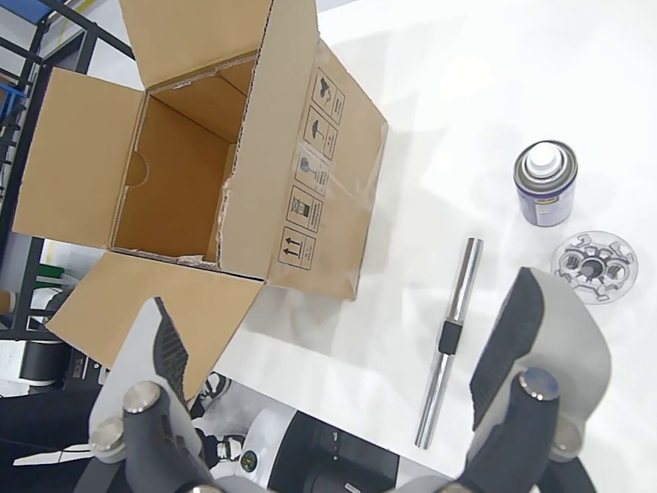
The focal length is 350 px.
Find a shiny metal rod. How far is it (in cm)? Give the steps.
Pixel: (449, 334)
Edge pixels: (420, 447), (475, 238)
Apparent span = sqrt((475 - 420)**2 + (447 - 238)**2) = 216 px
Actual span ~ 22.1 cm
Depth = focal length * actual span / apparent span = 350 * 22.1 / 216 = 35.8 cm
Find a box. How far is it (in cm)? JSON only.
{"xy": [222, 143], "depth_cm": 58.9}
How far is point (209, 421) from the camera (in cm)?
134.4
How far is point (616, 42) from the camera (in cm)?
31.9
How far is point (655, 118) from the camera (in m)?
0.296
